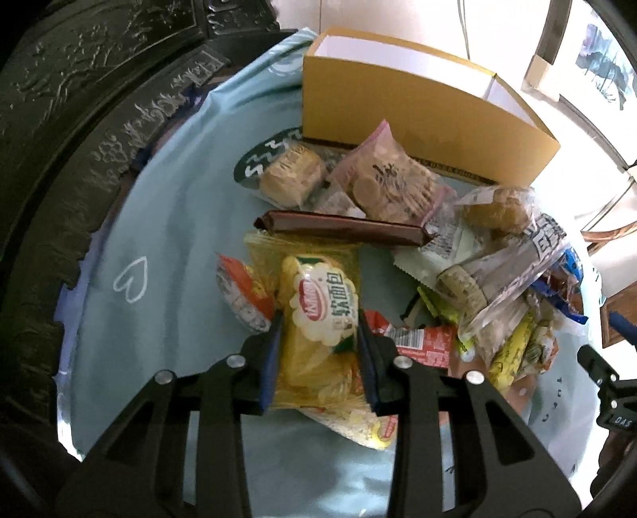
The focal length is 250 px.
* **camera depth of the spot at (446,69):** 301 millimeters
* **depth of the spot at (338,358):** 97 millimeters
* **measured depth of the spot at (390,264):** 213 millimeters
